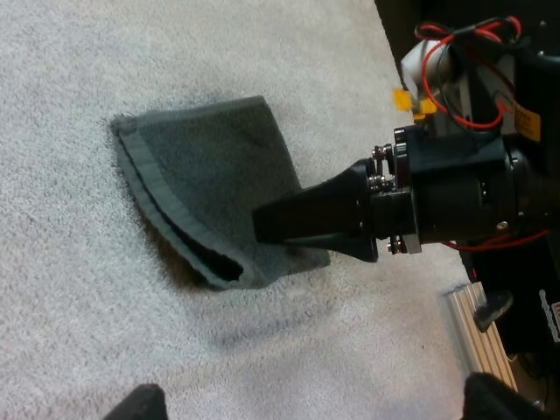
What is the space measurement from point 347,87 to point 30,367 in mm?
416

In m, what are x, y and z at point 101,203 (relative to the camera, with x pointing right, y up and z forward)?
(-0.109, 0.009, 0.307)

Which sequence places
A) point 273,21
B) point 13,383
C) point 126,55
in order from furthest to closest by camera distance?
point 273,21, point 126,55, point 13,383

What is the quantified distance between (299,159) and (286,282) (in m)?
0.116

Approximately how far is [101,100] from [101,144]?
0.030 m

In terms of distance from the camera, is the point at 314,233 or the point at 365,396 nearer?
the point at 314,233

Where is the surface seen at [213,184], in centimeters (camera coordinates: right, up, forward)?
(-5.4, 2.5, 37.2)

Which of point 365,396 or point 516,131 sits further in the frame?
point 365,396

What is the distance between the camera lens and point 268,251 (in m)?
0.391

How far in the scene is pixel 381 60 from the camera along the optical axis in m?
0.647

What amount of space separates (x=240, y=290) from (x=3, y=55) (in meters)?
0.199

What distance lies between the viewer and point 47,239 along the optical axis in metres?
0.279

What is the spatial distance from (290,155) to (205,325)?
17.2cm

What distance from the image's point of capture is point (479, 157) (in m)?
0.281

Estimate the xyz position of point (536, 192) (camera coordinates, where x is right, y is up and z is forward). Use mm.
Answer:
(126, 14, 276)

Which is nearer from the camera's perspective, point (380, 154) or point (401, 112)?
point (380, 154)

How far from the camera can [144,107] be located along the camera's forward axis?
0.351m

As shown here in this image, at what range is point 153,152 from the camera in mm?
339

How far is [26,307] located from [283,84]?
29.6cm

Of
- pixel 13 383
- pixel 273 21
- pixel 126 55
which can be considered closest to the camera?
pixel 13 383

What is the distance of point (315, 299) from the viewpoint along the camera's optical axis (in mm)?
427

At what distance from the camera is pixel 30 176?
28.1 cm

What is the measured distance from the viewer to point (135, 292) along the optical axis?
30.8 centimetres
